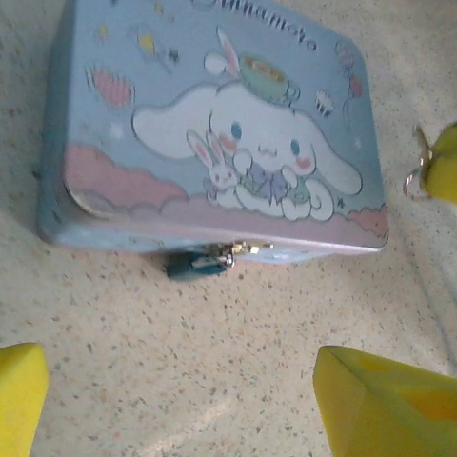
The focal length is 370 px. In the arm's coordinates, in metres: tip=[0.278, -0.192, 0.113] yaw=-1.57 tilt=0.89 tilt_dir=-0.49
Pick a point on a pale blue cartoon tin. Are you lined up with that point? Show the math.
Pale blue cartoon tin: pixel (209, 123)
Where the gripper would land if lowered vertically: (74, 350)
Offset right in the picture ≈ 0.028 m
Offset up in the picture ≈ 0.092 m
Picture right, in the arm's axes = (cos(yaw), sin(yaw)) = (cos(-1.57), sin(-1.57)) = (0.001, -1.000)
Picture up, in the arm's axes = (-sin(yaw), cos(yaw)) = (1.000, 0.001)
Move = offset right × picture right + offset up × picture up = 0.028 × (0.001, -1.000) + 0.092 × (1.000, 0.001) = (0.092, -0.028) m
Goal = tip + move = (0.278, -0.192) + (0.092, -0.028) = (0.370, -0.220) m
Distance to move = √(0.092² + (-0.028)²) = 0.096 m
Lined up (within 0.02 m)? 0.096 ≥ 0.02, so no
